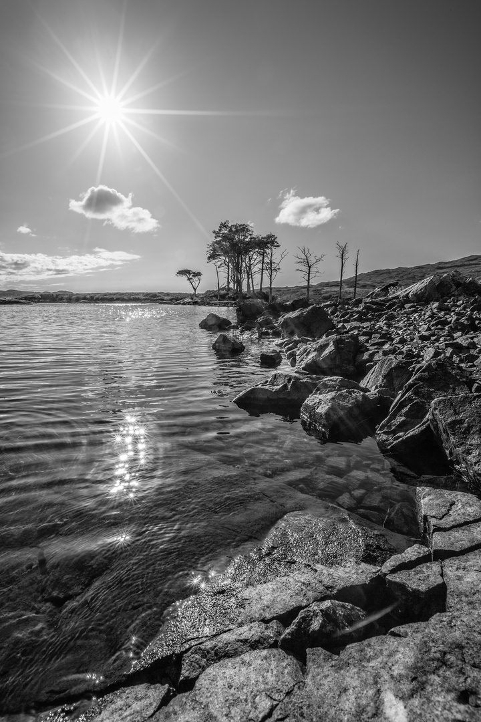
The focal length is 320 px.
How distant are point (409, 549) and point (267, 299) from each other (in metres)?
63.2

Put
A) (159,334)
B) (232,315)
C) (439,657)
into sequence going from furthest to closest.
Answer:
1. (232,315)
2. (159,334)
3. (439,657)

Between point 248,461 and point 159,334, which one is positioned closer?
point 248,461

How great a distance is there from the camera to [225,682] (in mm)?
1962

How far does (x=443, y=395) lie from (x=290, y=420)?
3.27 meters

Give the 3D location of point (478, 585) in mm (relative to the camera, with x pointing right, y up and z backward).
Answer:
(1865, -1756, -2484)

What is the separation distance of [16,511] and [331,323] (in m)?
19.8

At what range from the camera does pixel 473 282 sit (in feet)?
66.0

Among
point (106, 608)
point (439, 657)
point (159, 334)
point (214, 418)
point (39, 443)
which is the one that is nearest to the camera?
point (439, 657)

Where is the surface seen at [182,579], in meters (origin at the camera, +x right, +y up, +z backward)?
(-0.59, -2.21, -3.20)

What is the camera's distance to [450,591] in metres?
2.48

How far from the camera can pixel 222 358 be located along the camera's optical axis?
15789mm

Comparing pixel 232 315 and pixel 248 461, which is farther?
pixel 232 315

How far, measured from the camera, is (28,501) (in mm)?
4281

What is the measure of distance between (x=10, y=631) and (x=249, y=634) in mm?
2015

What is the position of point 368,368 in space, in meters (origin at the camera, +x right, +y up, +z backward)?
(4.51, -0.27, -11.17)

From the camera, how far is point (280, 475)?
5.28 meters

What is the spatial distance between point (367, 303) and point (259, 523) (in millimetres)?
23655

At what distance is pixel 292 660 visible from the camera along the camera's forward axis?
2078mm

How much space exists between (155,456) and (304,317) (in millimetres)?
16873

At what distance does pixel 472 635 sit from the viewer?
2.04 meters

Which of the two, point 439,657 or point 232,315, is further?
point 232,315

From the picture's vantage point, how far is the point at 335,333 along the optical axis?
699 inches
